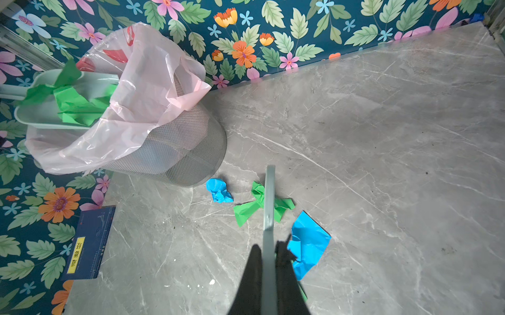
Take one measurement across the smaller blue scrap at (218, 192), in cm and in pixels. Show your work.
Real size ≈ 6.8 cm
Edges: (212, 178), (223, 202)
Apparent size = √((223 - 212)² + (202 - 178)²) = 26 px
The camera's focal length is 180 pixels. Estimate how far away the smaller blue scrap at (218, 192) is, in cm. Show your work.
Distance from the camera = focal length × real size / apparent size = 180 × 6.8 / 26 = 47.1 cm
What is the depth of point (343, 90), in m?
0.45
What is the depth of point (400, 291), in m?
0.28
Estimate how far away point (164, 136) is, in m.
0.34
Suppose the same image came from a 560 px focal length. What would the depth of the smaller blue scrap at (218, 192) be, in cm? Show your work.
Distance from the camera = focal length × real size / apparent size = 560 × 6.8 / 26 = 146.5 cm
